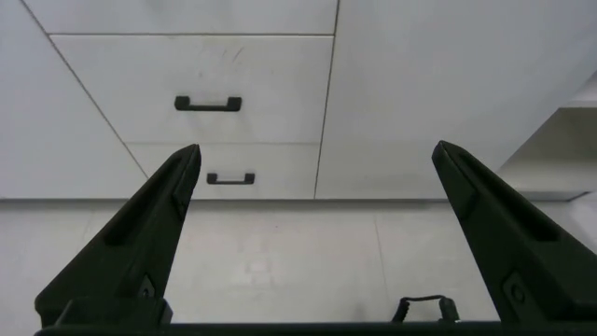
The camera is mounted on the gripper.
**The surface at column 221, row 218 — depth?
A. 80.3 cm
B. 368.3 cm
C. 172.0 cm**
A.

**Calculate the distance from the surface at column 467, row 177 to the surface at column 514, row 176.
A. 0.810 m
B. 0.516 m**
A.

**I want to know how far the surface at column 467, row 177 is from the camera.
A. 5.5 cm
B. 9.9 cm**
B.

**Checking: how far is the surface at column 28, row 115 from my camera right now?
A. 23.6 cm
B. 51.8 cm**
B.

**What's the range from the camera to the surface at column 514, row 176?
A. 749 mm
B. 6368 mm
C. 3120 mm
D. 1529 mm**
A.

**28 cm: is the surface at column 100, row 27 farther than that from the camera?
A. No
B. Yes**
B.

